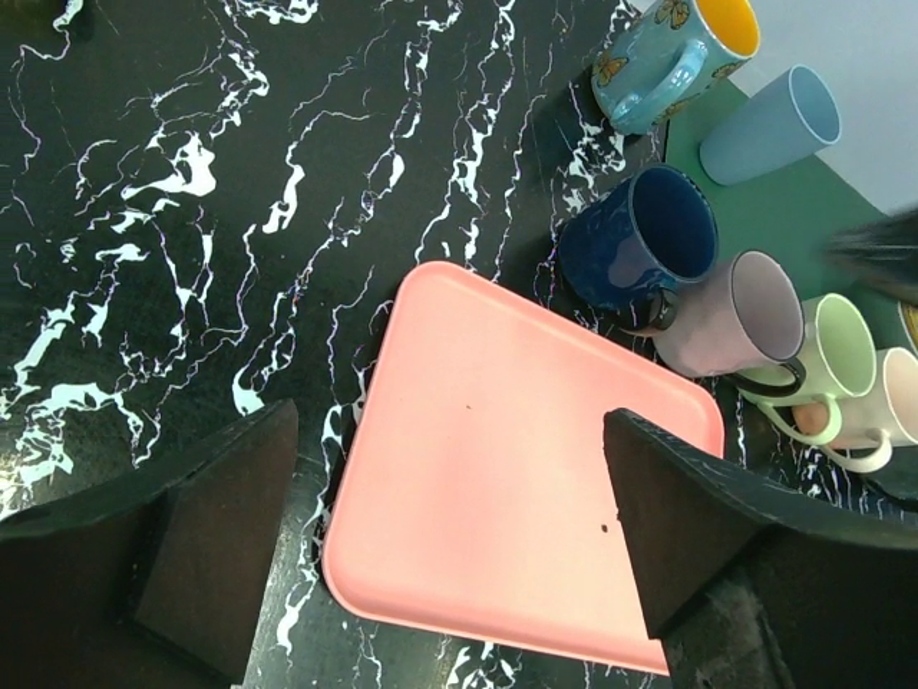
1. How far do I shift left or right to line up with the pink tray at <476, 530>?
Right: 1.1cm.
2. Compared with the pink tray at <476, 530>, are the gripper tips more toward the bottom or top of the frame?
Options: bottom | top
top
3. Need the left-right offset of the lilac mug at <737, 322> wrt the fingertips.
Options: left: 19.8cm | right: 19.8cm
right: 19.8cm
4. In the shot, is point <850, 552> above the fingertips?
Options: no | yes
no
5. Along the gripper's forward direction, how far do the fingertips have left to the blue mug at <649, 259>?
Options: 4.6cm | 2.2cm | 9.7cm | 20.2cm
20.2cm
